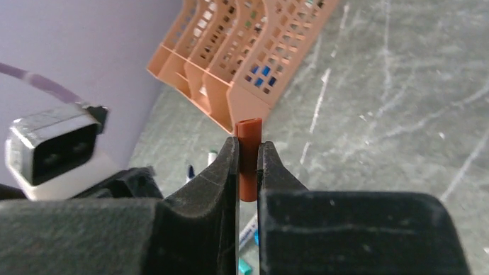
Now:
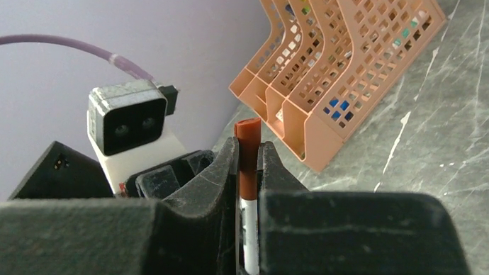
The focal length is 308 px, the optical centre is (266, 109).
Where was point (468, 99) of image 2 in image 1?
[379, 50]
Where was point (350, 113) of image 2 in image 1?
[273, 78]
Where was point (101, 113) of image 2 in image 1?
moved
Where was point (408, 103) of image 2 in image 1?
[327, 61]
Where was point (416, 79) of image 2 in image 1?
[331, 36]
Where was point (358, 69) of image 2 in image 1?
[275, 33]
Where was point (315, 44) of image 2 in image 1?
[231, 11]
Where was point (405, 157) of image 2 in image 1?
[328, 114]
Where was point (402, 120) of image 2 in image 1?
[323, 78]
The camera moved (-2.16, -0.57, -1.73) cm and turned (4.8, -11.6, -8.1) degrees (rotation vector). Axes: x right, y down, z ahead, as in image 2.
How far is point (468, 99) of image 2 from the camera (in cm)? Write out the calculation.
Match in image 1: (379, 50)
Lens distortion: small
With the camera's turn undone = (379, 50) rotated by (-4.8, 11.6, 8.1) degrees = (461, 94)
Disparity in x = 461 - 468 = -7 px, too small to triangulate
Depth ≈ 38.6 cm
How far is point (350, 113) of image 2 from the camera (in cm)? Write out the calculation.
Match in image 1: (273, 78)
Lens distortion: small
With the camera's turn undone = (273, 78) rotated by (-4.8, 11.6, 8.1) degrees = (339, 109)
Disparity in x = 339 - 350 = -11 px
Pixels from centre = 339 - 266 = 73 px
Depth = (focal length · move right - pixels from centre · move ahead) / disparity = (308 · (-2.16) - 73 · (-1.73)) / (-11) = (-665.28 - (-126.29)) / (-11) = -538.99 / (-11) = 49.0 cm
